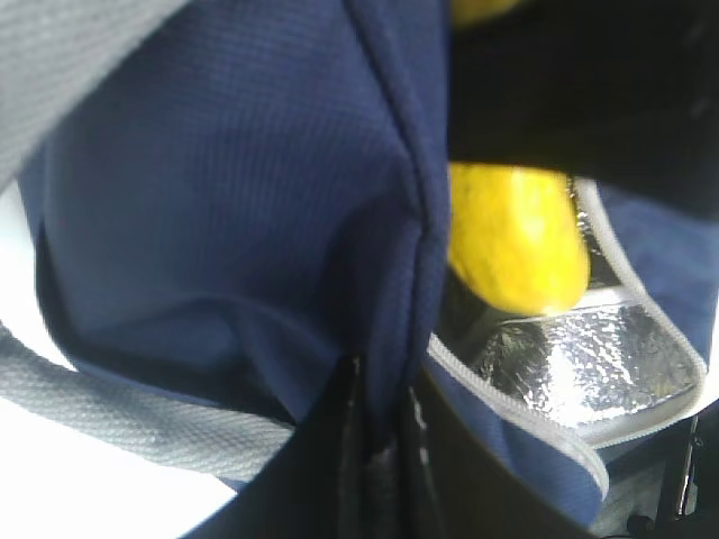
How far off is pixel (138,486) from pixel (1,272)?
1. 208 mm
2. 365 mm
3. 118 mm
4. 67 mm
3. 118 mm
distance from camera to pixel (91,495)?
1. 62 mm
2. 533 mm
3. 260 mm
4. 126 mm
3. 260 mm
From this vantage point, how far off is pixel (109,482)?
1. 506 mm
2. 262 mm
2. 262 mm
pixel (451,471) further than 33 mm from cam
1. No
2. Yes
2. Yes
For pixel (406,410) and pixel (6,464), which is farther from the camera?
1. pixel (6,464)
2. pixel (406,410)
1. pixel (6,464)
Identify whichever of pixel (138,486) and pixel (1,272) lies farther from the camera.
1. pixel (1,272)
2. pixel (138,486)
2. pixel (138,486)
